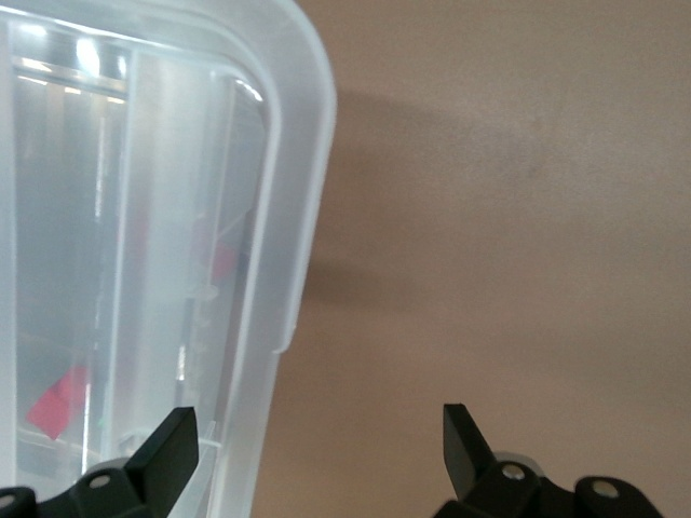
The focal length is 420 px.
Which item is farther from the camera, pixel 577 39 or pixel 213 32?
pixel 577 39

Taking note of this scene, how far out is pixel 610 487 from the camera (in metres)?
0.094

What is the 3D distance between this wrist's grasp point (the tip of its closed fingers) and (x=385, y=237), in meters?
0.165

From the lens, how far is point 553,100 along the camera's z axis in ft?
0.896

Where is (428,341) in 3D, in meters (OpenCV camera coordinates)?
(0.062, 0.063, 0.324)

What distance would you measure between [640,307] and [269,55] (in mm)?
308

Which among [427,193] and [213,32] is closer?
[213,32]

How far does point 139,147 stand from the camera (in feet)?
0.873

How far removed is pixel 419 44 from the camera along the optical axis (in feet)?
0.888

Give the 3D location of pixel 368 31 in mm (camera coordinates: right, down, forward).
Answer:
(13, -150, 271)

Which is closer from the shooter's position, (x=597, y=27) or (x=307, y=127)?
(x=307, y=127)

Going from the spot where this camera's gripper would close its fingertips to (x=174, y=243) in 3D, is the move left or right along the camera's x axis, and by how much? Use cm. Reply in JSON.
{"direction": "left", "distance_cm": 10.9}

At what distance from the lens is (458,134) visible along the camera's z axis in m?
0.283

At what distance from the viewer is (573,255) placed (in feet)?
0.977

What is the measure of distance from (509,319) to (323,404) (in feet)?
0.534

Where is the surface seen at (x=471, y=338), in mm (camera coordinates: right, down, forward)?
(94, 60, 320)

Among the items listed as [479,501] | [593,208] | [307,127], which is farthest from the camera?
[593,208]

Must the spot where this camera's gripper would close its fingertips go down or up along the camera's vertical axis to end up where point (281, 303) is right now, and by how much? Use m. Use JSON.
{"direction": "up", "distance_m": 0.045}

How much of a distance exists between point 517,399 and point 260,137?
0.905 feet

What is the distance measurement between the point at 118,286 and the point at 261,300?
0.198 m

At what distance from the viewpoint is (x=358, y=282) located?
0.316m

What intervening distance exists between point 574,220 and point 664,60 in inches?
4.35

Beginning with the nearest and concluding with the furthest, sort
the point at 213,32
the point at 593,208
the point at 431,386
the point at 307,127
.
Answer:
the point at 307,127 < the point at 213,32 < the point at 593,208 < the point at 431,386

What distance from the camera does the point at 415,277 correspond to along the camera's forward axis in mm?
311

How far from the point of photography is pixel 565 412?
33.0cm

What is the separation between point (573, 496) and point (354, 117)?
0.811 ft

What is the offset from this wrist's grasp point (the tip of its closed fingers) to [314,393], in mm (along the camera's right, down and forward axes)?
(-17, 49, 179)
